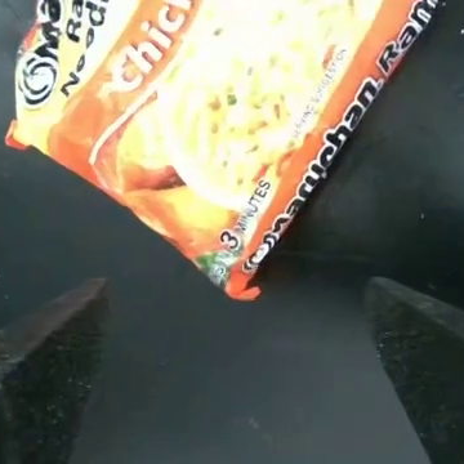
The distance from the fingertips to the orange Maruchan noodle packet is 2 inches.
